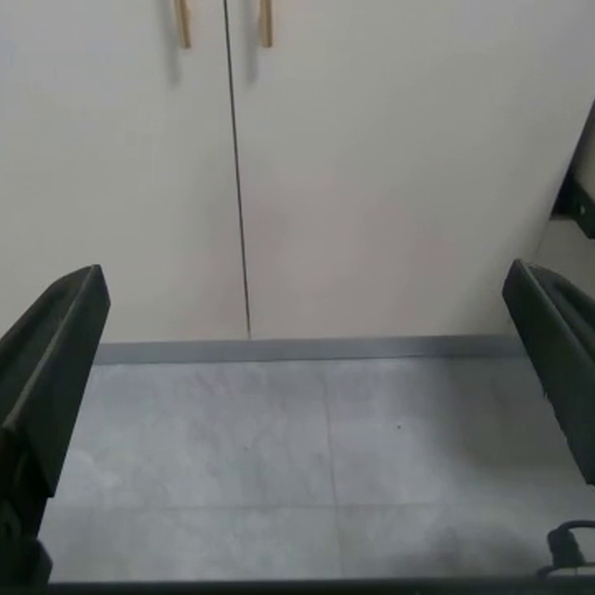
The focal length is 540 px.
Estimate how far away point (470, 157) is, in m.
0.671
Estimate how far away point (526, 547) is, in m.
0.751
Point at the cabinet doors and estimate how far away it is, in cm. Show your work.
Location: (404, 149)
Edge pixels: (238, 169), (566, 169)
Span in the image = 566 − 238 = 328 px
Real span ≈ 41.7 cm
Distance = focal length × real span ÷ span in the image = 540 × 41.7 ÷ 328 = 68.7 cm
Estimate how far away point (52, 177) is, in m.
0.678
